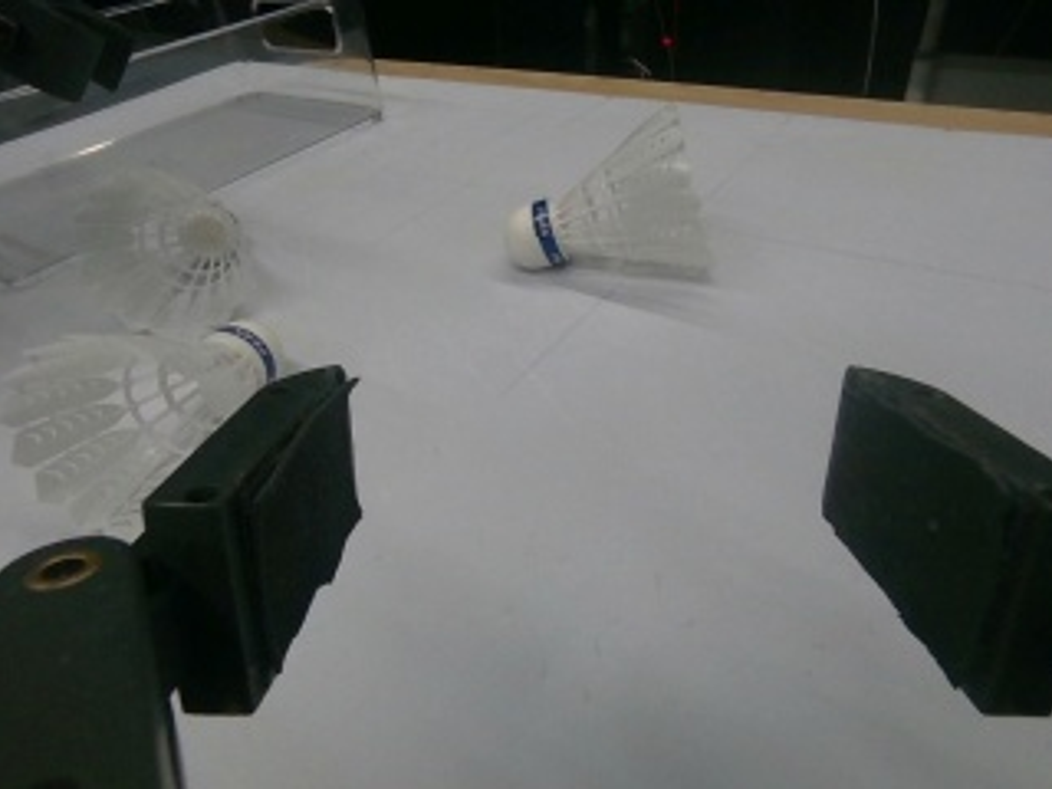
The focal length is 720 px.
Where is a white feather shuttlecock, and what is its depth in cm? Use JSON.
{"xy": [166, 261], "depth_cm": 28.6}
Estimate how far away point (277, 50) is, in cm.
38.9
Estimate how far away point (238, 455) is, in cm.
7.5
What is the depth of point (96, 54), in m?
0.23
